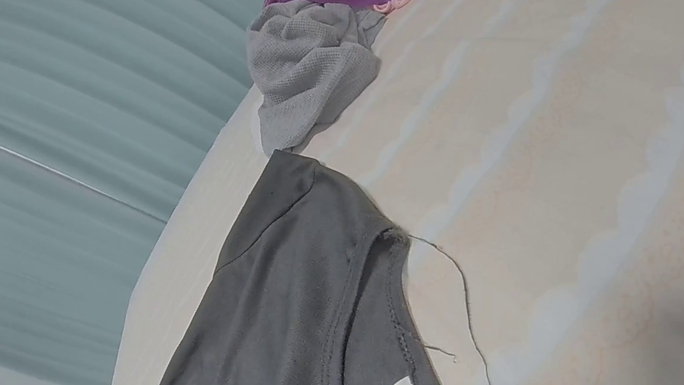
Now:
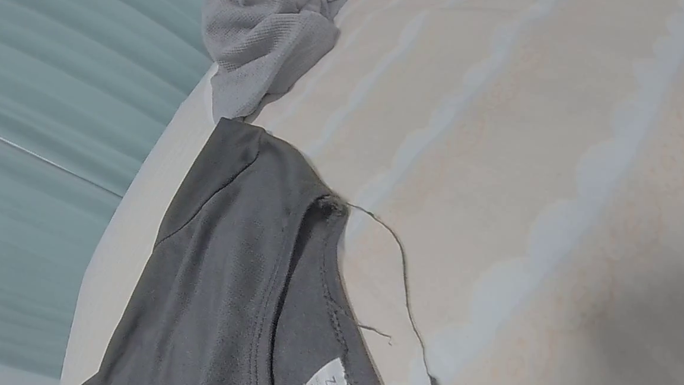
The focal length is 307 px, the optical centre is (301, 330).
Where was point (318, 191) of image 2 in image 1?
[382, 224]
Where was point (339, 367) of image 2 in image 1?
[408, 384]
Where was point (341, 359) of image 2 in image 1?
[410, 377]
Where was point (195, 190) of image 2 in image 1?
[253, 219]
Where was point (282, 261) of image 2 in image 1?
[349, 287]
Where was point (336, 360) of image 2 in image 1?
[405, 379]
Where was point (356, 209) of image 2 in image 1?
[418, 240]
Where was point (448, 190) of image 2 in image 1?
[502, 222]
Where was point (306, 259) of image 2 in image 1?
[373, 286]
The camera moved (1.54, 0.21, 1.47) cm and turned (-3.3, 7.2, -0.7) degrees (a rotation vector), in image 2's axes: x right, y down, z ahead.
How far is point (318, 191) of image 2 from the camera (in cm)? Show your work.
Same point in image 1: (382, 224)
Lens distortion: too large to triangulate
Depth ≈ 14.4 cm
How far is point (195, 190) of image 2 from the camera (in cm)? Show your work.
Same point in image 1: (253, 219)
Lens distortion: too large to triangulate
Depth ≈ 24.4 cm
